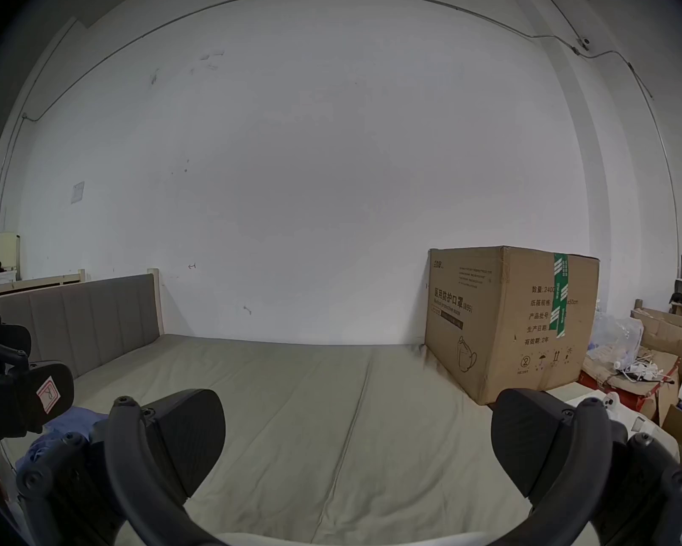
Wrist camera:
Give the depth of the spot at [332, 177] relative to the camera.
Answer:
About 112.2 cm from the camera.
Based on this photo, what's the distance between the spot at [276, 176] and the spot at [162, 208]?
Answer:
I get 72.4 cm.
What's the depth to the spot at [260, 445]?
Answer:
Depth: 45.2 cm.
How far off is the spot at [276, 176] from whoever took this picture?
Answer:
112.4 cm, roughly.
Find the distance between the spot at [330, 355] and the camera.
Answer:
Roughly 102.7 cm.
